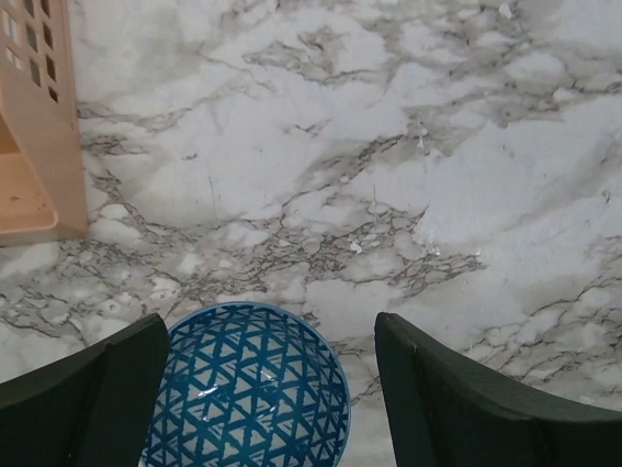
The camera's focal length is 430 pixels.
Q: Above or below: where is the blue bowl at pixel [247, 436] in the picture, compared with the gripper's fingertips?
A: Below
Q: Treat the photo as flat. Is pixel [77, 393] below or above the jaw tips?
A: Below
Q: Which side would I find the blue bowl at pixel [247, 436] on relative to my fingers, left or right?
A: Left
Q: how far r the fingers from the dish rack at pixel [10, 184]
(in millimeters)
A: 234 mm
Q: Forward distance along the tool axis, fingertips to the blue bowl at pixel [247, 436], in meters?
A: 0.011 m
